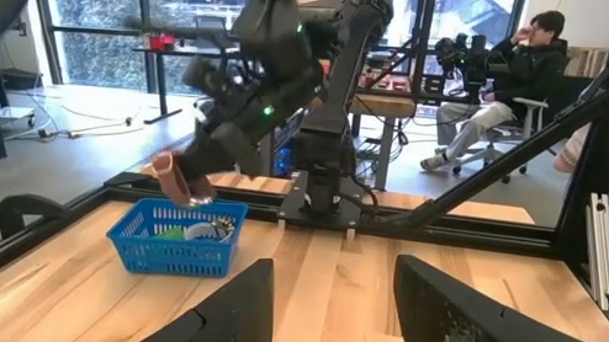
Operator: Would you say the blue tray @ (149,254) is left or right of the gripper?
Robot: left
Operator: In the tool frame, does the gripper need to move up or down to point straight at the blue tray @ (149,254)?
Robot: down
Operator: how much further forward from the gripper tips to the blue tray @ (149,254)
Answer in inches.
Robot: 13.2
